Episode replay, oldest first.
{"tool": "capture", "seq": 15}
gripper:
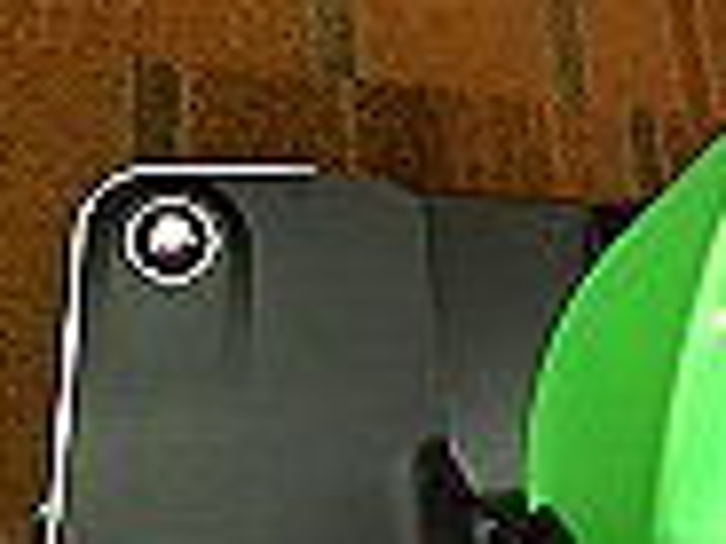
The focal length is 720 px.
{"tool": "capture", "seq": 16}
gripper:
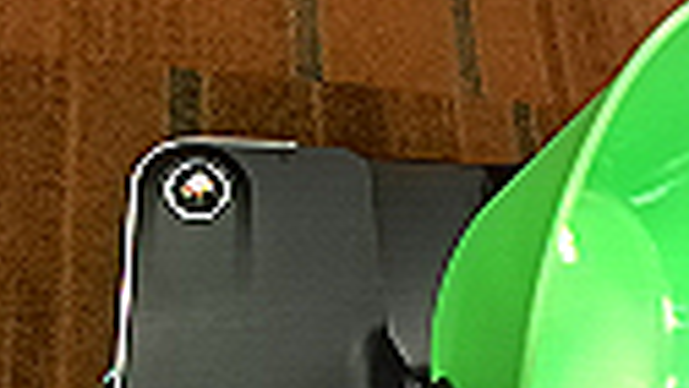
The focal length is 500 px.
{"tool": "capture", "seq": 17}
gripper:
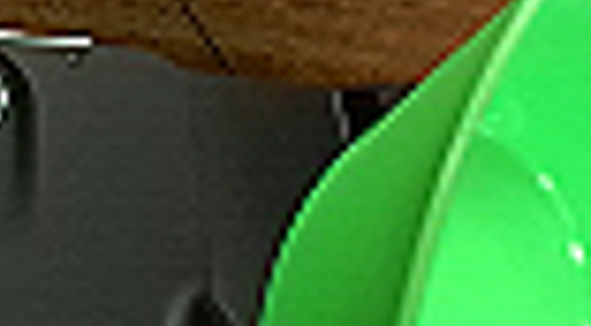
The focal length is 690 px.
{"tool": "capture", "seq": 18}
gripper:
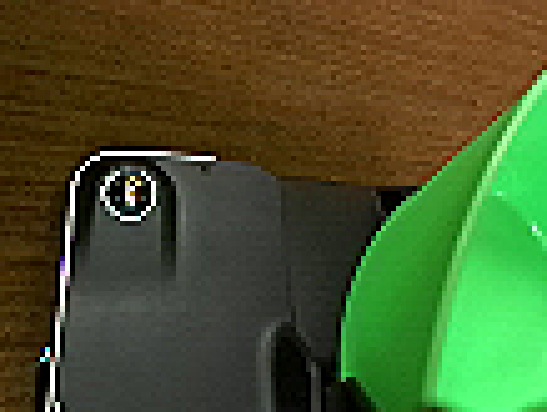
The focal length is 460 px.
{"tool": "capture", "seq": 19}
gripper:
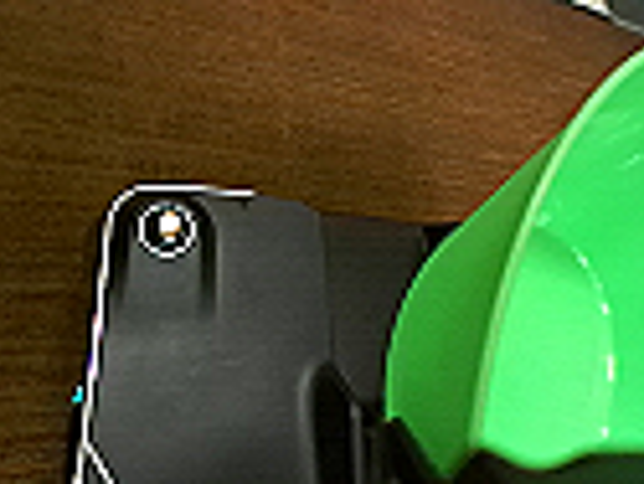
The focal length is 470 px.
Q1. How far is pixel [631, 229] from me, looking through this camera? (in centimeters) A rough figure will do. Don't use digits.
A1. Seventeen centimetres

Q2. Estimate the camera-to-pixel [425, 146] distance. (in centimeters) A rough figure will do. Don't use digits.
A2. Ninety centimetres

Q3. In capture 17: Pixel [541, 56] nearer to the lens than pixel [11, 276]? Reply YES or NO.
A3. YES

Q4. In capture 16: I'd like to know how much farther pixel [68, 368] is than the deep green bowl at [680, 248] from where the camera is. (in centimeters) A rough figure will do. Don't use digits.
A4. Forty-five centimetres

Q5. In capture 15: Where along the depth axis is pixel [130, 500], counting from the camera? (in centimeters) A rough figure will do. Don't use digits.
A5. Forty-three centimetres

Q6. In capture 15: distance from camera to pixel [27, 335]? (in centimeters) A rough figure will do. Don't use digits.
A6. Sixty-eight centimetres

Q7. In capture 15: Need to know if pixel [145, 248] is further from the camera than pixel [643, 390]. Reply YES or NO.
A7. YES

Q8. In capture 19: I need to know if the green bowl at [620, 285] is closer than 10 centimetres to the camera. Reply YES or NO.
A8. NO

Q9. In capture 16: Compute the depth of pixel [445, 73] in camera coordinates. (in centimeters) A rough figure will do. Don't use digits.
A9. Ninety-three centimetres

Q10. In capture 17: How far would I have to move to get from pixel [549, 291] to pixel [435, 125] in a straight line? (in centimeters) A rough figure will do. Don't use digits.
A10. Nine centimetres

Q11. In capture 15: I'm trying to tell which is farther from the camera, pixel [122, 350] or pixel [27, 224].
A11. Pixel [27, 224]

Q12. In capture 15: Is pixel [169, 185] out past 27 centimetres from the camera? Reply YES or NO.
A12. YES

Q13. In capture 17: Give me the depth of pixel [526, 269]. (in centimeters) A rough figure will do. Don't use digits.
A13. Nineteen centimetres

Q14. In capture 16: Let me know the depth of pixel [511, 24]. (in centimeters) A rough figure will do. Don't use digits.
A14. One hundred two centimetres

